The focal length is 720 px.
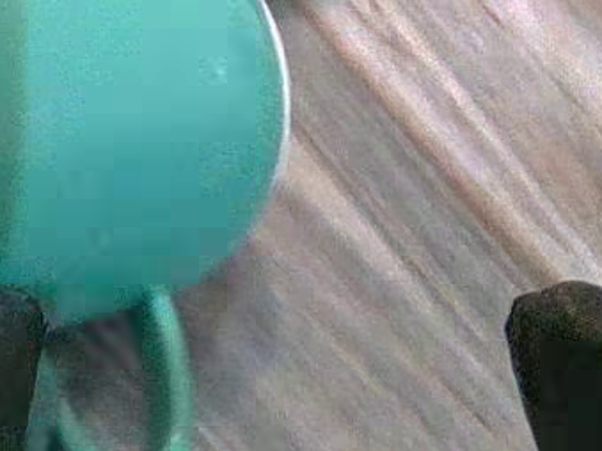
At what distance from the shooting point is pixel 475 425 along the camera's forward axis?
186mm

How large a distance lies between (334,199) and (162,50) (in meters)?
0.100

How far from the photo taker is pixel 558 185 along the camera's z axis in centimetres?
24.2

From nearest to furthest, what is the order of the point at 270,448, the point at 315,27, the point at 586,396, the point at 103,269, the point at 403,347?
1. the point at 586,396
2. the point at 103,269
3. the point at 270,448
4. the point at 403,347
5. the point at 315,27

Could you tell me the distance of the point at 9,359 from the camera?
0.081 meters

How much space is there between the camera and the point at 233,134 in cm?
11.3

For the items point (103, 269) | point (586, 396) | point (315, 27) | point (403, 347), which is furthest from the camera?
point (315, 27)

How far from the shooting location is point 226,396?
16.0 centimetres

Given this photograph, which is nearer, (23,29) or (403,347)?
(23,29)

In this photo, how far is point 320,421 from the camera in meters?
0.167

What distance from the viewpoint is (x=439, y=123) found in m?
0.230

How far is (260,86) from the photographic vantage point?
0.383ft

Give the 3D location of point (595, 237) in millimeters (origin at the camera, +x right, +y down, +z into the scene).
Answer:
(95, 4, 238)

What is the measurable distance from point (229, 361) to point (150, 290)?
50mm

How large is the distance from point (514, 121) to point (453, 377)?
0.098 m

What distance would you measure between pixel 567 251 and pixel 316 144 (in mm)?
88

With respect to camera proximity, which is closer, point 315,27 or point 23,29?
point 23,29

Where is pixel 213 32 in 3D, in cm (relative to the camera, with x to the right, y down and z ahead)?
(-1.3, -2.9, 11.1)

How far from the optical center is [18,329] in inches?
3.33

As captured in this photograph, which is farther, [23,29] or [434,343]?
[434,343]

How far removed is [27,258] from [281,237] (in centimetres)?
9.5

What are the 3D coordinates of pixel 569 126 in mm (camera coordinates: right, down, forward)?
(92, -34, 258)

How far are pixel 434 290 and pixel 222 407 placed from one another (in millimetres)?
72
